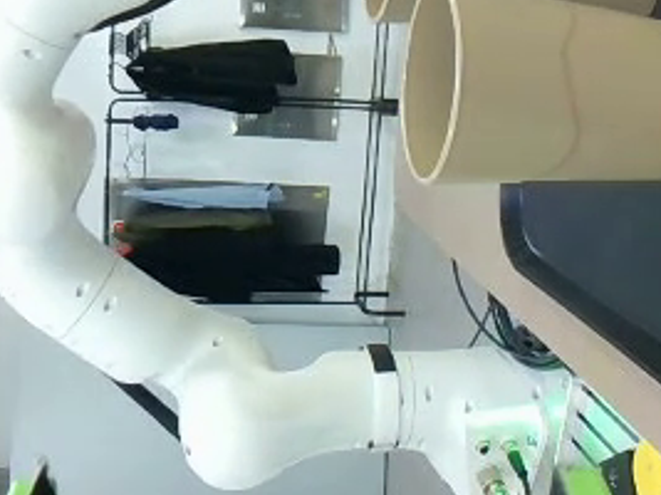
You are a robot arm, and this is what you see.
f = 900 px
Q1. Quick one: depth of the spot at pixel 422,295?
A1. Around 404.5 centimeters

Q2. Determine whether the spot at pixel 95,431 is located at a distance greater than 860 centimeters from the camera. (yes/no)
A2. No

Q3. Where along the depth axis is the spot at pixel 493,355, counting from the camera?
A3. Around 96.0 centimeters

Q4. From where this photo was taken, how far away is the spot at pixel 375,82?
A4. Around 442.6 centimeters

